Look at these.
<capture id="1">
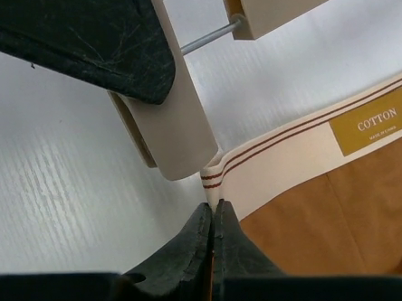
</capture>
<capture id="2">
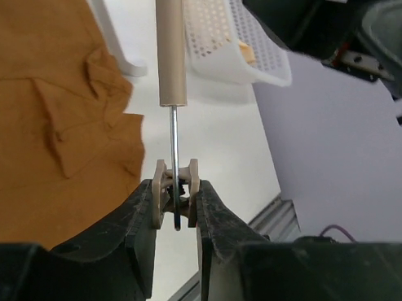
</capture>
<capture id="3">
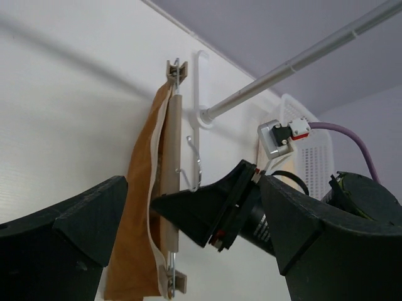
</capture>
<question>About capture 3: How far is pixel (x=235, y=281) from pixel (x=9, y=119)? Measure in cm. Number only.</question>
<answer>51.0</answer>
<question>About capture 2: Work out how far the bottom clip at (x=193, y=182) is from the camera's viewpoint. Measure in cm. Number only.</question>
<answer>13.1</answer>
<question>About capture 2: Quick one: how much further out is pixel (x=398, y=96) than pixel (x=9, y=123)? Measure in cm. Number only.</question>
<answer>6.4</answer>
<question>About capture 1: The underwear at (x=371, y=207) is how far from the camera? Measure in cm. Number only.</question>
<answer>19.7</answer>
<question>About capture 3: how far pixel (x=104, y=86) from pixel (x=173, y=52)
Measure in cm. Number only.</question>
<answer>20.8</answer>
